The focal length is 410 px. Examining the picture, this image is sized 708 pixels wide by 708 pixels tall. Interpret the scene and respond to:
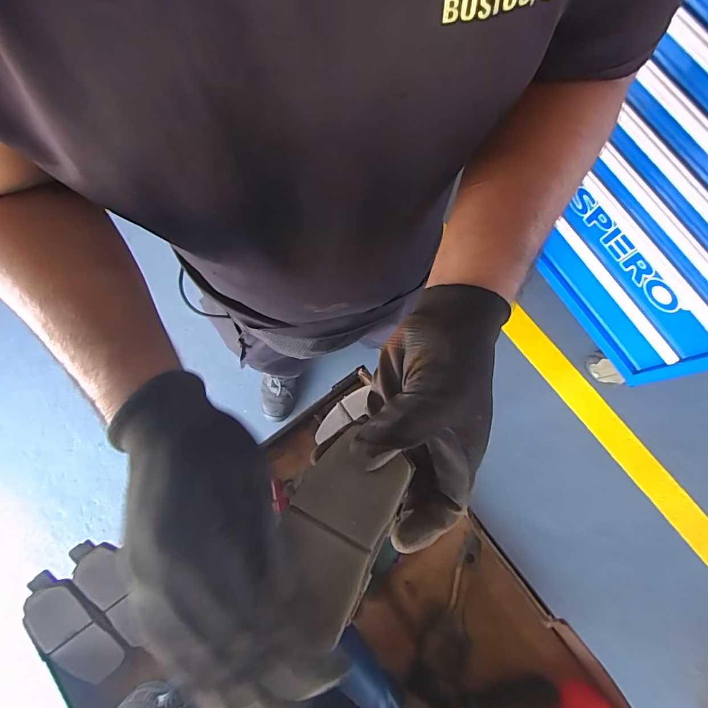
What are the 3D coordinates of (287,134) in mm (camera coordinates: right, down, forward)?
(-35, -113, 211)

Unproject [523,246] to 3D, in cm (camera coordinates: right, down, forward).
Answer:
(11.4, -7.3, 27.6)

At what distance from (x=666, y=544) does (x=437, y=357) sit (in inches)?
62.11

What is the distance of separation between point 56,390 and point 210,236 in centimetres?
137.4

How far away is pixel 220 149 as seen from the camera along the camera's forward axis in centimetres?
20.6

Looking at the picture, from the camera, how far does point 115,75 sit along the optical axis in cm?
16.3

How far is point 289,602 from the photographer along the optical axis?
0.200m

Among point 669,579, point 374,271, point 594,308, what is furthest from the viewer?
point 669,579

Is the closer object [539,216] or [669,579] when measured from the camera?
[539,216]

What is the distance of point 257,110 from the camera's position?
19.6 centimetres

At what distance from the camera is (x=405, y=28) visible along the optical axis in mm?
172

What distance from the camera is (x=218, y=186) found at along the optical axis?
22.4cm

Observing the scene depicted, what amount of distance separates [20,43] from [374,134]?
5.93 inches

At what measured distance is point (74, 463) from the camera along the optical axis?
4.258ft

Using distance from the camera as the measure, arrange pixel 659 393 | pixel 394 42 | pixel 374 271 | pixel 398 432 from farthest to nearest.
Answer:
pixel 659 393
pixel 374 271
pixel 398 432
pixel 394 42

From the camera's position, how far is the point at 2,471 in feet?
4.208

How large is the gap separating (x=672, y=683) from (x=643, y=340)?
1083mm

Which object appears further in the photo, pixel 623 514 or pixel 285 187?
pixel 623 514

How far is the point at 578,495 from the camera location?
1497mm

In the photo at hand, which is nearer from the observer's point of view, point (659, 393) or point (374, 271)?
point (374, 271)

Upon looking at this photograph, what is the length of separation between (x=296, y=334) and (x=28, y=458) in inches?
49.66

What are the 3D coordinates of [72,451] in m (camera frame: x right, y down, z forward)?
(-0.902, 0.311, 1.306)

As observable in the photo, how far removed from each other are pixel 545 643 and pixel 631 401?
1755 mm
